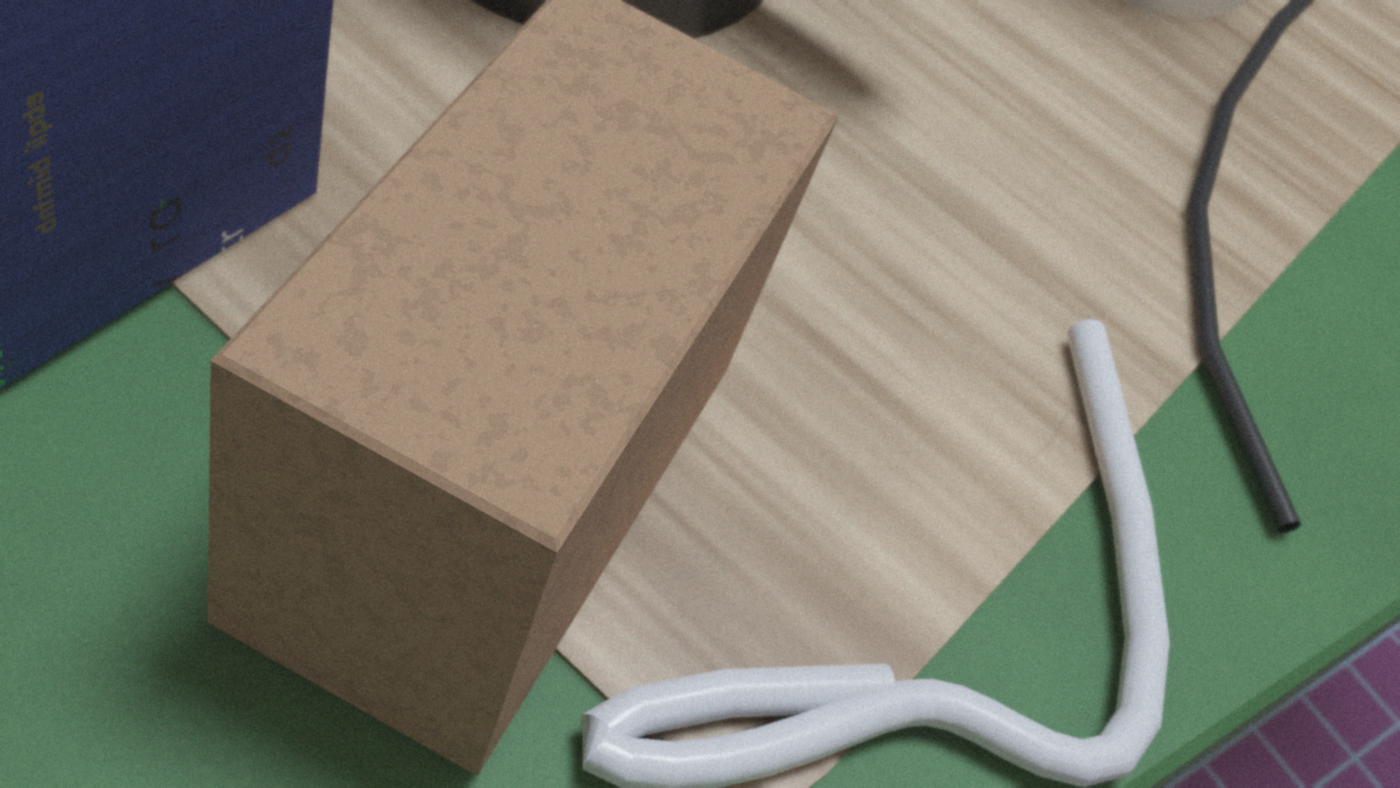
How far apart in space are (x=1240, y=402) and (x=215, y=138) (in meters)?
0.168

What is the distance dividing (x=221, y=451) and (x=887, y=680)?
0.308 ft

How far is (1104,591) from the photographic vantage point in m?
0.240

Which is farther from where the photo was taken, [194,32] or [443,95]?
[443,95]

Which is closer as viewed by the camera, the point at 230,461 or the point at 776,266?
the point at 230,461

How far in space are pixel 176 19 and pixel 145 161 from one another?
22mm

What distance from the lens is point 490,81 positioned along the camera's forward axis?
187 millimetres

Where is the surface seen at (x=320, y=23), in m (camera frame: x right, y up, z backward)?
(-0.052, 0.051, -0.215)

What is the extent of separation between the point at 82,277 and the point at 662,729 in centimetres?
9.7

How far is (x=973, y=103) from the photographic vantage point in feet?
0.979

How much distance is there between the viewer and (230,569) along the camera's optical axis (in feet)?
0.608

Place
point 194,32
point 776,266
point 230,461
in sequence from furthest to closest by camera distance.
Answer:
point 776,266 > point 194,32 > point 230,461

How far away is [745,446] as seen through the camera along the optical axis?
0.777 feet

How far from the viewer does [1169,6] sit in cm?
33.0

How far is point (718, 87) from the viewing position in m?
0.197

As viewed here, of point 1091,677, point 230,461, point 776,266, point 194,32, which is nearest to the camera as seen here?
point 230,461

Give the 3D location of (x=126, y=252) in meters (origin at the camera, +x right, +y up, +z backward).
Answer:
(-0.078, 0.019, -0.213)

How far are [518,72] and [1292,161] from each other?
0.186 meters

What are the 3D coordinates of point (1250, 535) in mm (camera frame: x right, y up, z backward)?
(89, -23, -254)

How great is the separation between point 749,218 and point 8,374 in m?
0.102

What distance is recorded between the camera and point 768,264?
0.215m

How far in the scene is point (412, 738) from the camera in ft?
0.643

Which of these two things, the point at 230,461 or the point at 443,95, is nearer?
the point at 230,461
